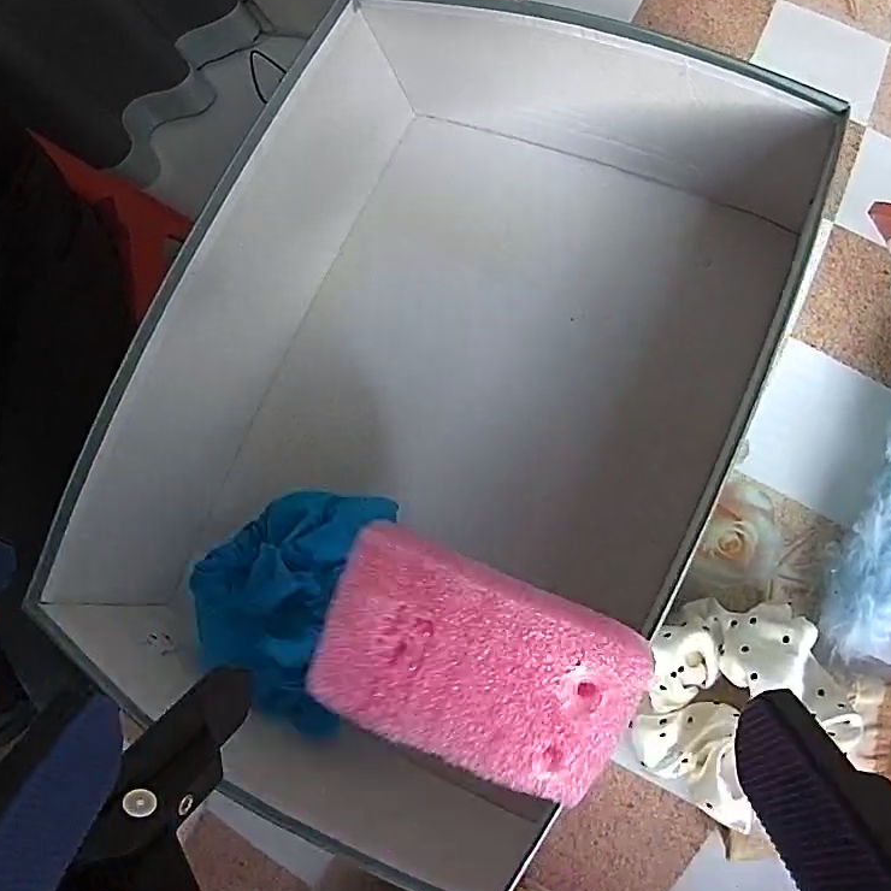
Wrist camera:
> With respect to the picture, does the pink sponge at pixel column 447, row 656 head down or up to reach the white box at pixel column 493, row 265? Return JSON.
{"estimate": "up"}
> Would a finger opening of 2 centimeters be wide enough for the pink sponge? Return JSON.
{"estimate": false}
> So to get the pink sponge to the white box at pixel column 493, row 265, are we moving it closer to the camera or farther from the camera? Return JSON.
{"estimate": "farther"}
